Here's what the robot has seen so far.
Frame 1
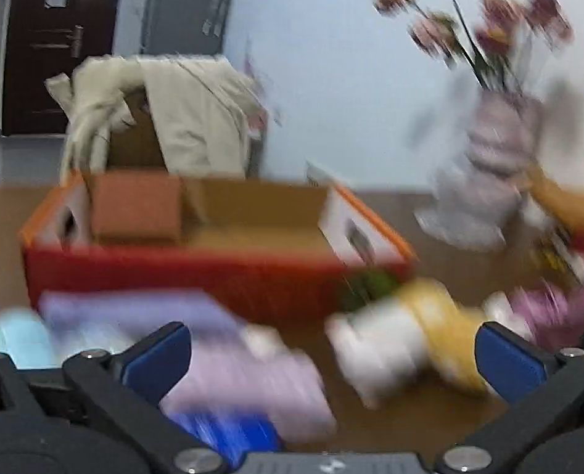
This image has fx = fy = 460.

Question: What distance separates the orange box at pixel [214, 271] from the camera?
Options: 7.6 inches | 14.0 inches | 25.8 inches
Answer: 14.0 inches

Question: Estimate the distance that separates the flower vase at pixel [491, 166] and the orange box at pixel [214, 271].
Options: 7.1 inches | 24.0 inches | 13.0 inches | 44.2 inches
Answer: 24.0 inches

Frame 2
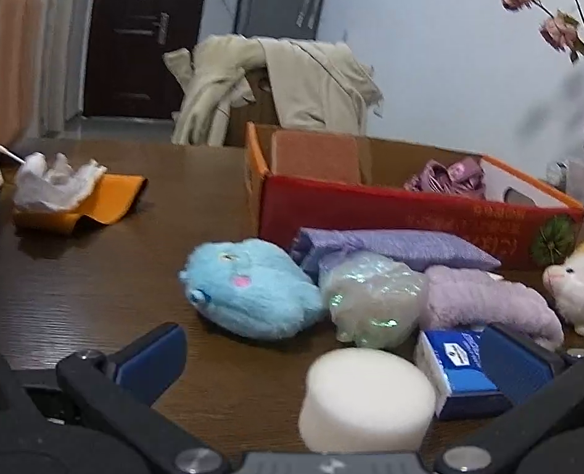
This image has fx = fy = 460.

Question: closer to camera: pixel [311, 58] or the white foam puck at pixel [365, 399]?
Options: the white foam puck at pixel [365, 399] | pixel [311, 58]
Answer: the white foam puck at pixel [365, 399]

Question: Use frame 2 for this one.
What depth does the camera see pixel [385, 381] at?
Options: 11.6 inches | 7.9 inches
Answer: 7.9 inches

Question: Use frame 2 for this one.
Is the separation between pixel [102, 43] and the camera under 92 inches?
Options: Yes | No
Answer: No

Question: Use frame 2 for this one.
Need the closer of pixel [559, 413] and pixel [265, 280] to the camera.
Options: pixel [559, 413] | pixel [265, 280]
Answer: pixel [559, 413]

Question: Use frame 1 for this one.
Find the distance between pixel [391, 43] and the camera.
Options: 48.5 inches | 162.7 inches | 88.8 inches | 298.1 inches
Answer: 48.5 inches

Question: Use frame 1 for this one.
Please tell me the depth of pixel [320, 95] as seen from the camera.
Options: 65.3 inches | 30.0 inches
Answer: 65.3 inches

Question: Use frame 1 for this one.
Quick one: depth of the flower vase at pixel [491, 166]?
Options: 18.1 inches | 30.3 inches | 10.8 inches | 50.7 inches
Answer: 30.3 inches

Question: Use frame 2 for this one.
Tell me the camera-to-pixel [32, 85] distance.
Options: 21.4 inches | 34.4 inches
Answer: 21.4 inches

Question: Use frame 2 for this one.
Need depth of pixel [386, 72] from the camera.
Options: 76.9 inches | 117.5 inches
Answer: 76.9 inches

